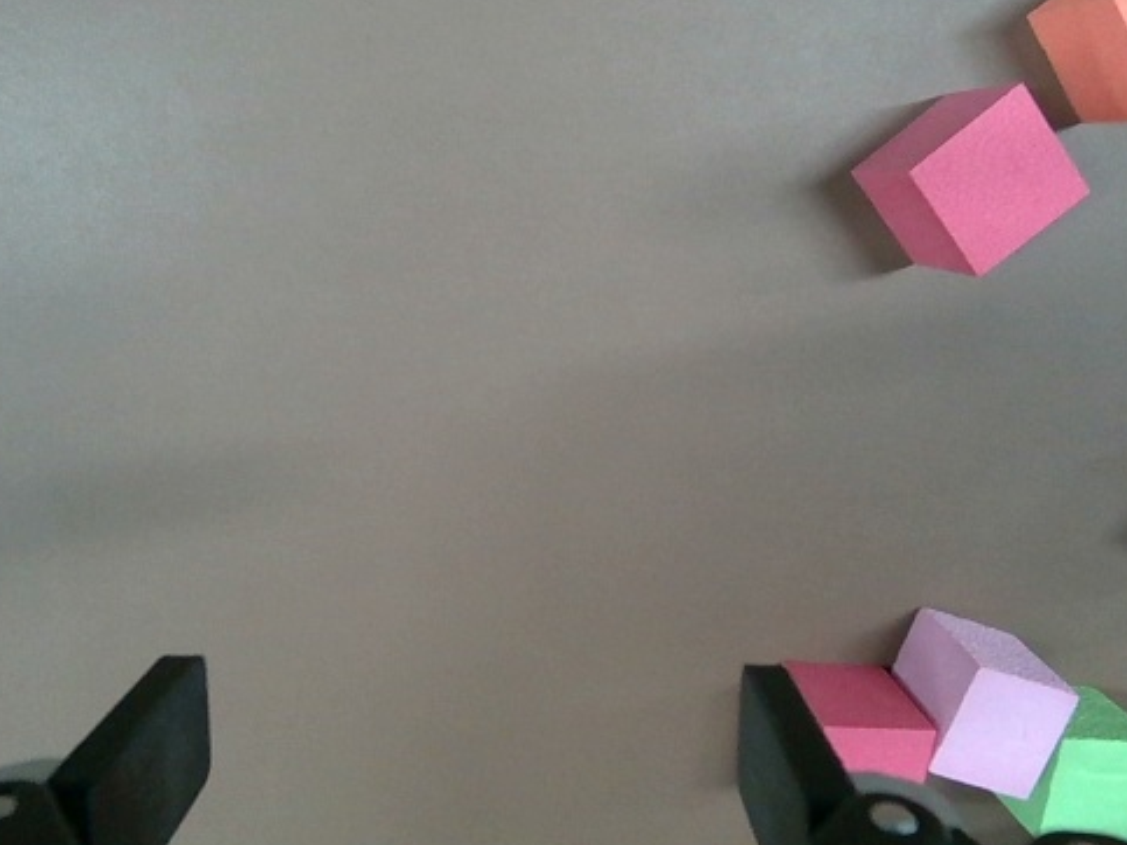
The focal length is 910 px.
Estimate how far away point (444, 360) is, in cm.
44.7
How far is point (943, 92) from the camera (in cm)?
43.7
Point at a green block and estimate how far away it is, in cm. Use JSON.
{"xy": [1102, 778], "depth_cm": 46.3}
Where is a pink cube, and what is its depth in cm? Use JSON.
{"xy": [880, 731], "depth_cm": 44.7}
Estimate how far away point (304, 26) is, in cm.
40.7
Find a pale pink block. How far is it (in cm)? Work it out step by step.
Position in the image: (999, 706)
Edges: (950, 779), (1005, 632)
Span in the image = sqrt((1005 - 950)^2 + (779 - 632)^2) = 157 px
Real span ≈ 8.5 cm
Distance = focal length * real span / span in the image = 910 * 8.5 / 157 = 49.3 cm
